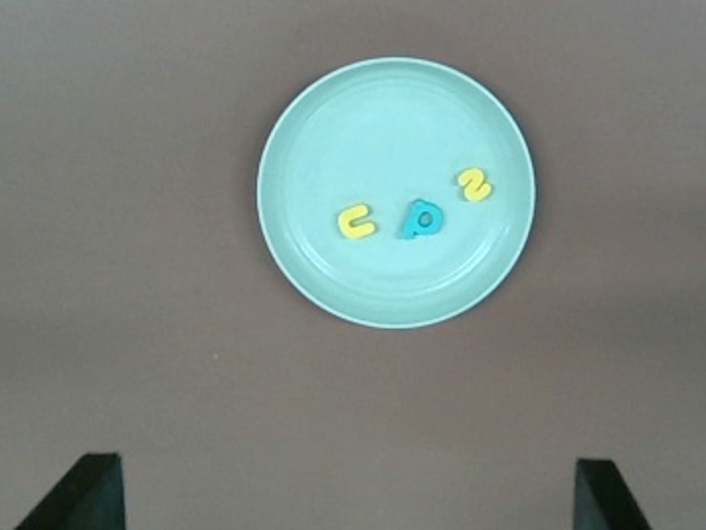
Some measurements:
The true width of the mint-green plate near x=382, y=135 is 199 mm.
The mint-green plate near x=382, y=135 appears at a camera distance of 558 mm.
